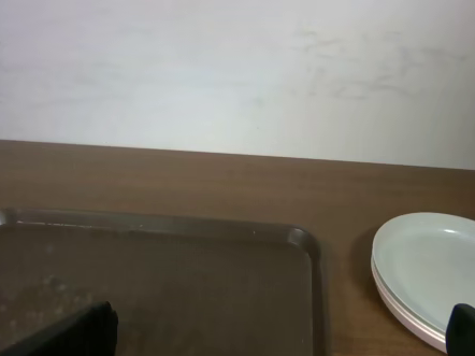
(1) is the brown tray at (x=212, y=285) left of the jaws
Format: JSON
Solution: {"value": true}
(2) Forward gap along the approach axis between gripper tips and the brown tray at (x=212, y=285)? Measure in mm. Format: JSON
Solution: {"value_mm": 201}
